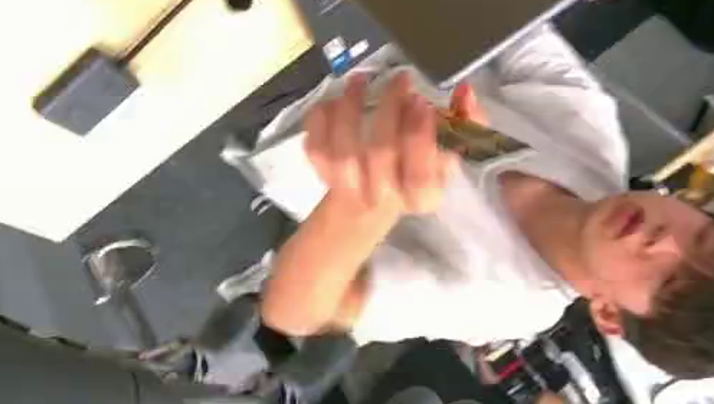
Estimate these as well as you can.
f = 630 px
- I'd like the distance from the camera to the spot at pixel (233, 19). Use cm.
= 53.0
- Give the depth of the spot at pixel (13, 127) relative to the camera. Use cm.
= 48.3
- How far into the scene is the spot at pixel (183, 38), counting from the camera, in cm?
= 51.4
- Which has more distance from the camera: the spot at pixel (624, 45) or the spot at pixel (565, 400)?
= spot at pixel (624, 45)
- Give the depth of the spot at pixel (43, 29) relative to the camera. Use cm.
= 43.4
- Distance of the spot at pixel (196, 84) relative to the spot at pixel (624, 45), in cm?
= 237.4
